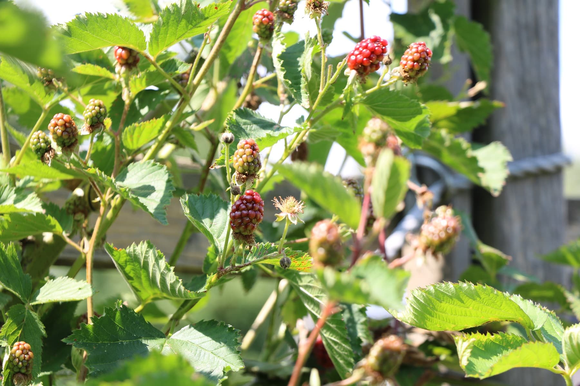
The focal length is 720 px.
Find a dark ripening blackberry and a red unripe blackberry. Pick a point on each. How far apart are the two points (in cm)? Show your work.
Dark ripening blackberry: at (246, 215), depth ≈ 31.8 cm
Red unripe blackberry: at (440, 231), depth ≈ 32.7 cm
Gap across the image ≈ 8.8 cm
Depth gap = 32.7 - 31.8 = 0.9 cm
Total distance = sqrt(gap across the image^2 + depth gap^2) = sqrt(8.8^2 + 0.9^2) = 8.8 cm
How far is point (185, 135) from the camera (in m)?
0.421
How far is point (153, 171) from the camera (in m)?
0.379
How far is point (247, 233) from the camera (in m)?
0.319
